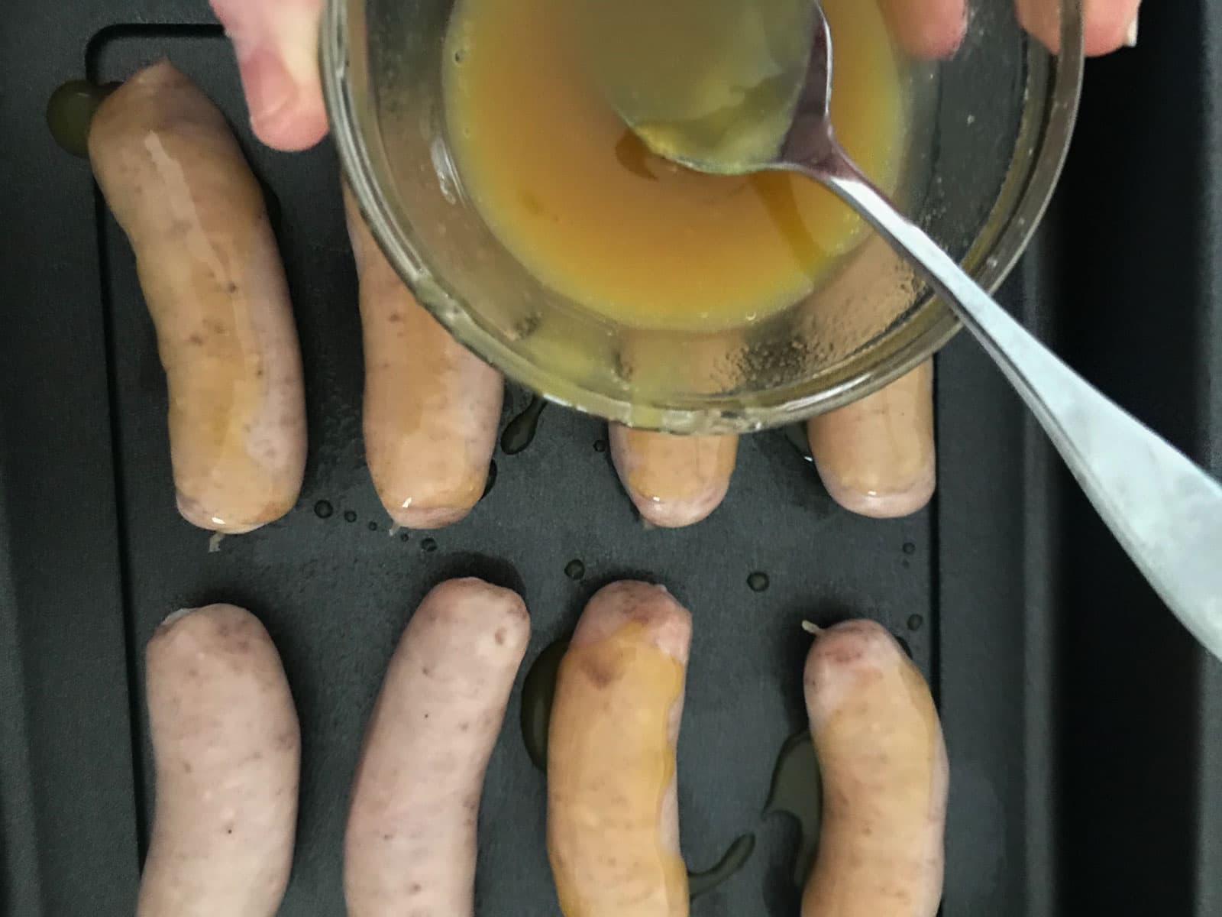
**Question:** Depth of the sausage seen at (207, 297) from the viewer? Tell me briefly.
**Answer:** The sausage seen at (207, 297) sits about 38.3 cm away.

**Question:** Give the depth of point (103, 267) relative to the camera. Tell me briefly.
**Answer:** Maybe 40.4 cm.

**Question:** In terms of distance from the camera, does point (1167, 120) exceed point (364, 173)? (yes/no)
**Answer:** Yes.

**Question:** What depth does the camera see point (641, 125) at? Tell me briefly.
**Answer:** I'd say 34.0 cm.

